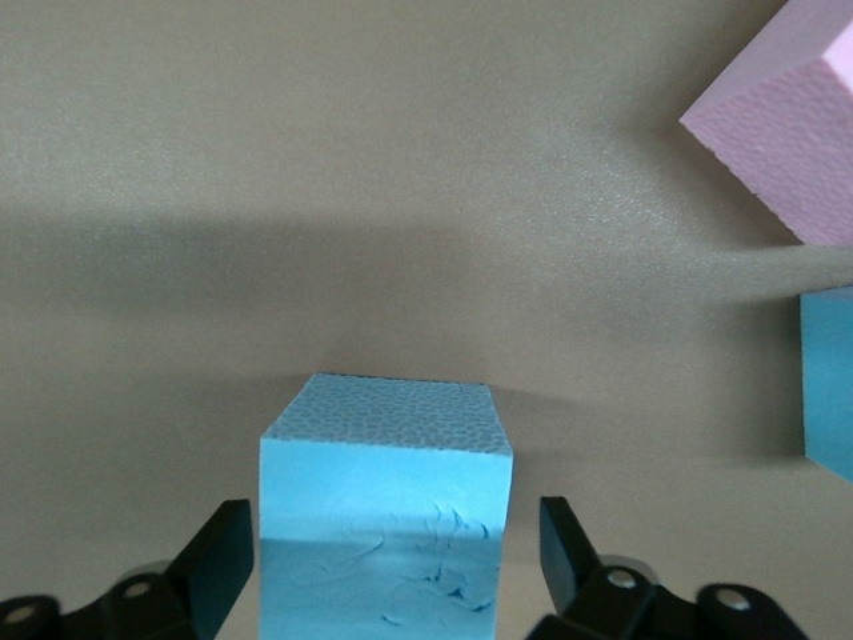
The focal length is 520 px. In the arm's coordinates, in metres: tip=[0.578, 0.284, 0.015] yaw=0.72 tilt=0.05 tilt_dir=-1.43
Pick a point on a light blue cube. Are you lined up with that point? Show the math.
Light blue cube: pixel (387, 534)
Going straight down, the gripper lands at: (395, 509)
Error right in the image ≈ 0.001 m
Error up in the image ≈ 0.016 m, ignoring height (the point only appears below the landing spot because of the viewpoint)
Image right, in the arm's axes = (cos(yaw), sin(yaw)) = (cos(0.72), sin(0.72)) = (0.752, 0.659)
Image up, in the arm's axes = (-sin(yaw), cos(yaw)) = (-0.659, 0.752)
Move = error right * image right + error up * image up = 0.001 * (0.752, 0.659) + 0.016 * (-0.659, 0.752) = (-0.010, 0.013) m
Target = tip + move = (0.578, 0.284) + (-0.010, 0.013) = (0.568, 0.297) m
Length of the move = sqrt((-0.010)^2 + 0.013^2) = 0.016 m
Lined up (within 0.02 m)? 0.016 < 0.02, so yes
